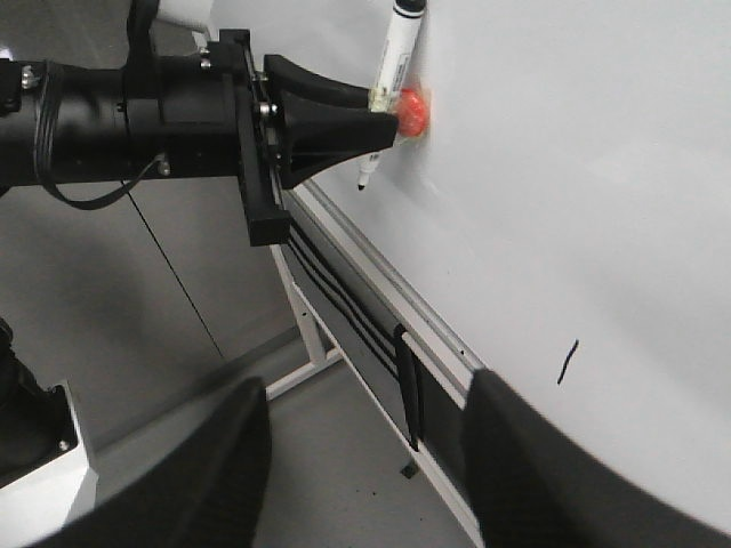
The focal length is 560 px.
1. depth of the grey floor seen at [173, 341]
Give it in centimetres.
121.9 centimetres
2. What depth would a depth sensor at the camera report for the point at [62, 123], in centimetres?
25.5 centimetres
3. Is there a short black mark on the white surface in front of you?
Yes, there is.
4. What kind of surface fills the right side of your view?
A white tabletop or board
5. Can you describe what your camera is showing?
A black robotic gripper holds a white marker with a black end beside a large white surface that has a red spot and a short black line on it, with a grey floor below and the dark, blurry tips of your own gripper at the bottom edge.
